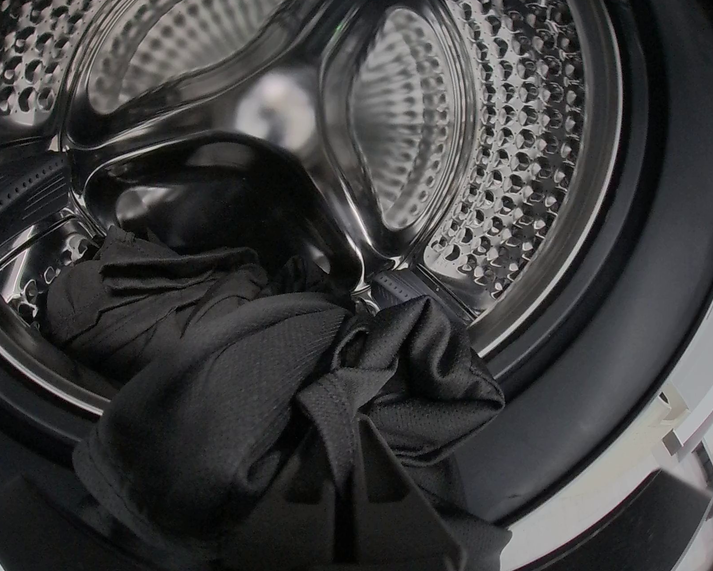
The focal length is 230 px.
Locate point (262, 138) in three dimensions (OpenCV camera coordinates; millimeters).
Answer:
(-84, -137, 183)

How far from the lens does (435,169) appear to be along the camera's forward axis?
30.2 cm

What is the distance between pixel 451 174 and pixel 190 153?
0.319 metres

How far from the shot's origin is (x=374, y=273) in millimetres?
337

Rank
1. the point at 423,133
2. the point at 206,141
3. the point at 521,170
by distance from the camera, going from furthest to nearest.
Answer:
the point at 423,133 > the point at 521,170 > the point at 206,141

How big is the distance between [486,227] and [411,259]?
11.7 centimetres

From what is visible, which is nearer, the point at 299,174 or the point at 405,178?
the point at 299,174

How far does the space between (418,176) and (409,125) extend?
7.1 centimetres

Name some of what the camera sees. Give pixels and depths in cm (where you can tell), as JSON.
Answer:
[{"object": "drum", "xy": [498, 129], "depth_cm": 22.8}, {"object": "black clothes", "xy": [247, 397]}]

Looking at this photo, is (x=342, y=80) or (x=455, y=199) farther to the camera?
(x=455, y=199)

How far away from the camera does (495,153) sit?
243mm

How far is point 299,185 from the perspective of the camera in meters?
0.225

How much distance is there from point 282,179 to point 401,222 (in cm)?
17.3

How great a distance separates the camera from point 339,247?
303 mm

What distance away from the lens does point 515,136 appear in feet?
0.698

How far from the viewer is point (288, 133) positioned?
18.9 centimetres

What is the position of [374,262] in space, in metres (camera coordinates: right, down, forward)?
(0.026, -0.033, 0.331)

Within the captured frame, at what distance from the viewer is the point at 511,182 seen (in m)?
0.233
